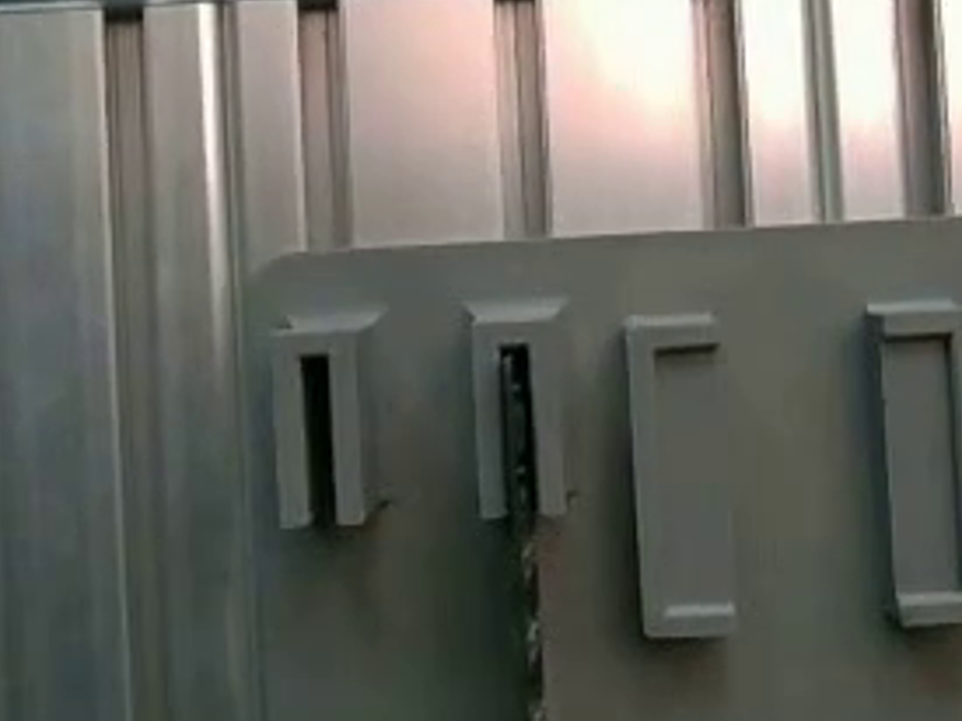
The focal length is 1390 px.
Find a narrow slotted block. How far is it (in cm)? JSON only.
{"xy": [918, 341], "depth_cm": 26.0}
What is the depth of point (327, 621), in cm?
27.1
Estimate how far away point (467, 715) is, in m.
0.269
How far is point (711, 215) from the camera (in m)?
0.277
